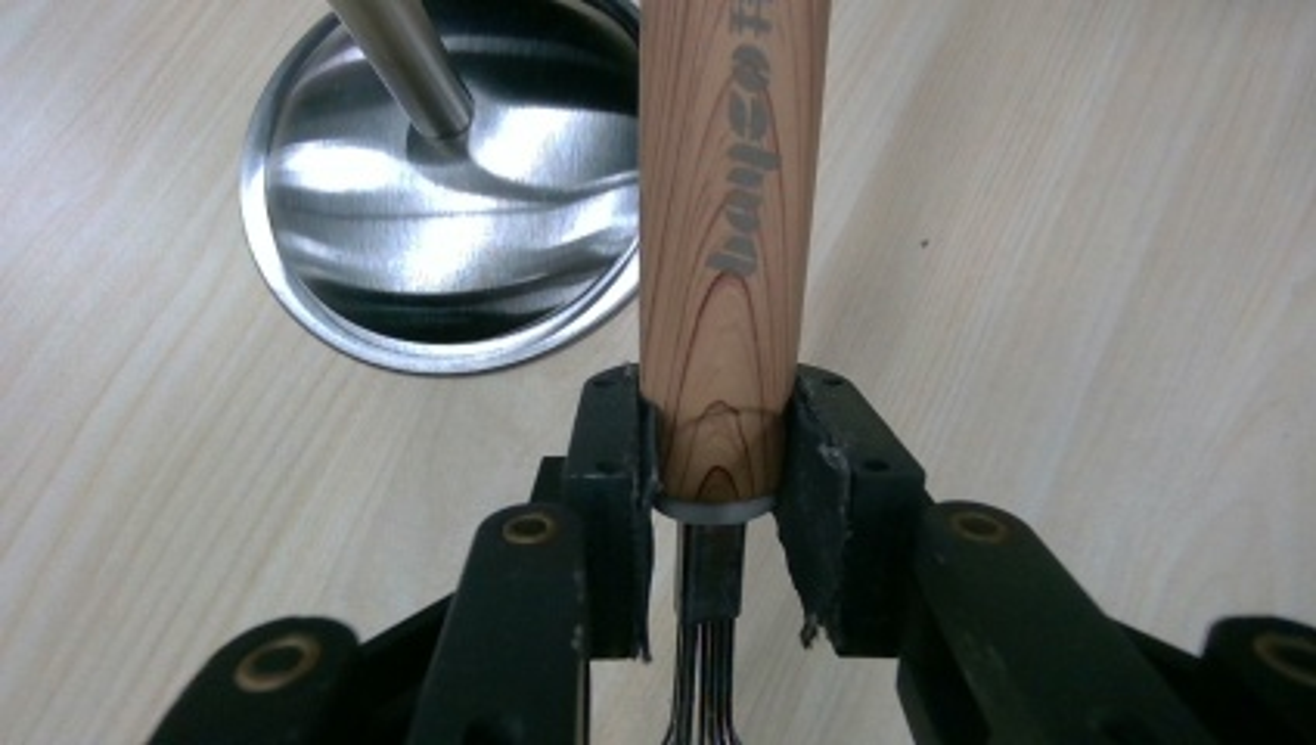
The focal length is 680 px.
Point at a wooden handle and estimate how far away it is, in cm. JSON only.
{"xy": [734, 54], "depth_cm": 7.8}
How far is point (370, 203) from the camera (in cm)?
20.9
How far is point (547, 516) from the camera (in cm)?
7.3
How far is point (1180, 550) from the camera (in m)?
0.177
